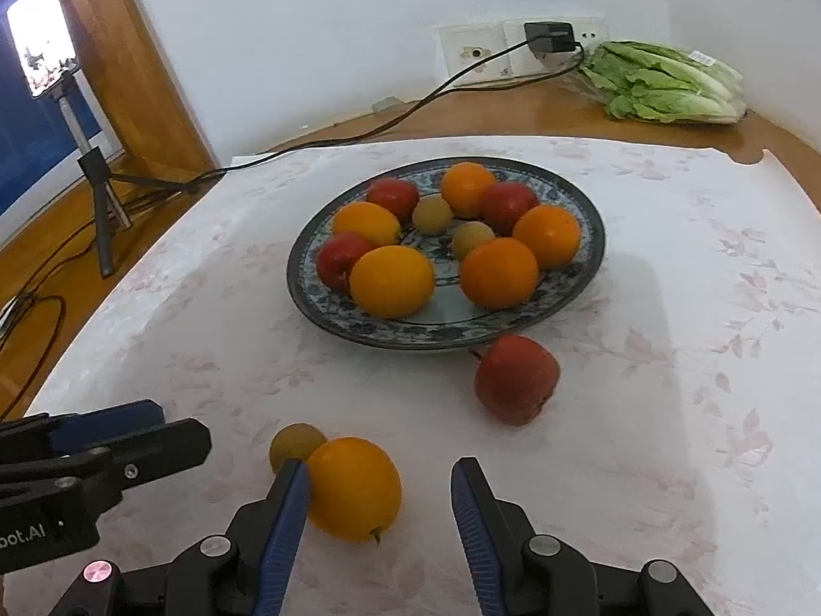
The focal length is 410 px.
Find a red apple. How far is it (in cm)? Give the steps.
Location: (516, 377)
Edges: (491, 413), (539, 344)
Span in the image = √((539 − 491)² + (413 − 344)²) = 84 px
Actual span ≈ 3.0 cm
Distance = focal length × actual span ÷ span in the image = 410 × 3.0 ÷ 84 = 14.6 cm
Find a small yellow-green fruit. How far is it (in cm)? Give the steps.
Location: (295, 440)
Edges: (269, 455), (321, 431)
Span in the image = √((321 − 269)² + (455 − 431)²) = 57 px
Actual span ≈ 2.2 cm
Distance = focal length × actual span ÷ span in the image = 410 × 2.2 ÷ 57 = 15.8 cm
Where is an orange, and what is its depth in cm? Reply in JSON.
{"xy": [498, 272], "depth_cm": 16.2}
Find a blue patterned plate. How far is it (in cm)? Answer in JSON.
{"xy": [450, 323], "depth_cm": 18.4}
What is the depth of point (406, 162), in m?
0.33
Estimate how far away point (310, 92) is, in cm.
43.2
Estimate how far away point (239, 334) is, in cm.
22.7
